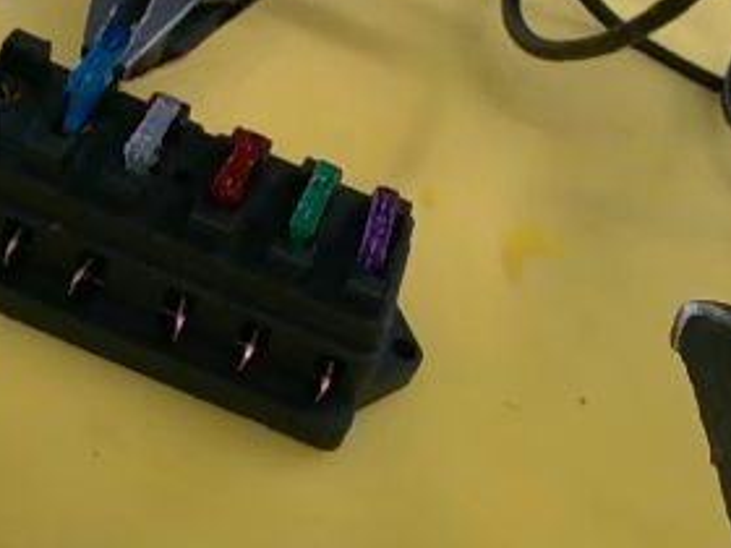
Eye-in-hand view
The picture puts the point at (494, 155) at a depth of twenty-nine centimetres.
The picture puts the point at (536, 413) at a depth of twenty-three centimetres.
The picture puts the point at (345, 345) at a depth of nineteen centimetres.
The picture puts the point at (416, 90) at a depth of twenty-nine centimetres.
